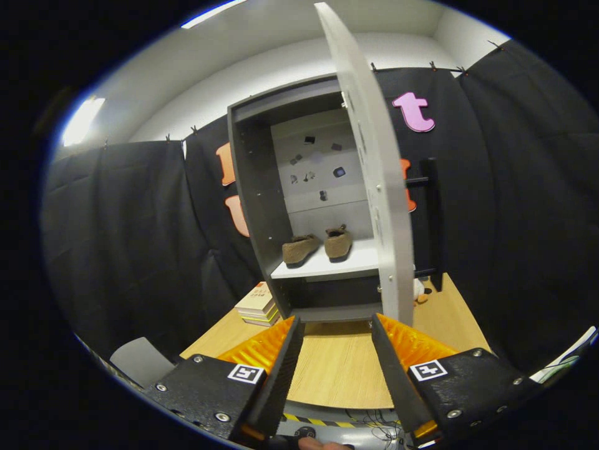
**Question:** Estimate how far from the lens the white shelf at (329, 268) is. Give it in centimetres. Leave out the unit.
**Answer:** 54.9

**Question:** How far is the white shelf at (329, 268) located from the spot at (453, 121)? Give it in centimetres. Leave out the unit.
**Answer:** 97.8

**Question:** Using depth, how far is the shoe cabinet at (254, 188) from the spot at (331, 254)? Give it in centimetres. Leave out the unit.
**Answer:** 31.6

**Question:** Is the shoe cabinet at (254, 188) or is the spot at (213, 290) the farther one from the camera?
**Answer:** spot at (213, 290)

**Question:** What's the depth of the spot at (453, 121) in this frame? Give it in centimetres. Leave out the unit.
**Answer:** 65.7

